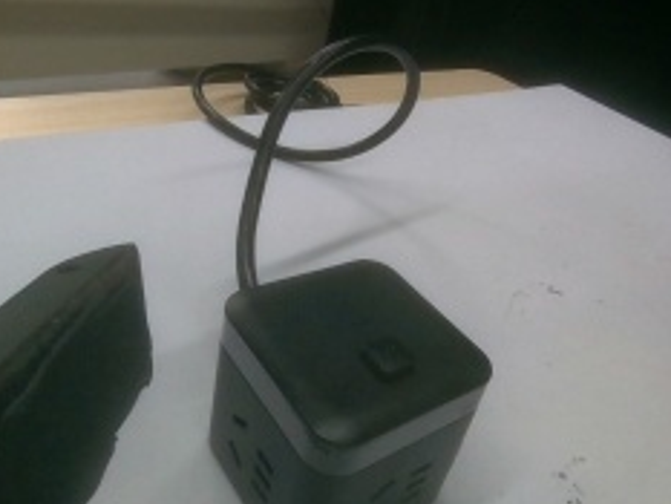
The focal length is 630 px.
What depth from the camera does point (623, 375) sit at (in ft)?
0.88

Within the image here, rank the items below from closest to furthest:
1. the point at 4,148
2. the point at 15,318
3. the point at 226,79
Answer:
the point at 15,318 < the point at 4,148 < the point at 226,79

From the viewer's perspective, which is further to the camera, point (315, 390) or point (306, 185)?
point (306, 185)

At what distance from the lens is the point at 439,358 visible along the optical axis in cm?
16.8

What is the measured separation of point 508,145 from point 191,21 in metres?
1.29

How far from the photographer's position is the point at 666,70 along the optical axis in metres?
0.76

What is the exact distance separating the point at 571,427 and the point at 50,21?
56.53 inches

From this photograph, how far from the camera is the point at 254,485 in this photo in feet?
0.57

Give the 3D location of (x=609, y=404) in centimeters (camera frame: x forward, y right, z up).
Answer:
(25.0, 11.1, -6.2)

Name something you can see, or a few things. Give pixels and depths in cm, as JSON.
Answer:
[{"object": "cube", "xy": [352, 404], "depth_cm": 14.9}]

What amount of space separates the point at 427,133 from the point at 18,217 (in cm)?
27.6

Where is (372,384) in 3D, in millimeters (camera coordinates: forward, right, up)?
(156, 9, -33)

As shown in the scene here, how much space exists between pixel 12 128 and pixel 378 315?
11.78 inches

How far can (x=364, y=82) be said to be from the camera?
1.818ft

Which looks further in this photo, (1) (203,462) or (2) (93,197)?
(2) (93,197)

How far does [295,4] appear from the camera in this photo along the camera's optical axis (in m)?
1.71

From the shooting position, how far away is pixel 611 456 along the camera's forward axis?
0.749 feet

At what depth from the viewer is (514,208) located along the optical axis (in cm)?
37.7
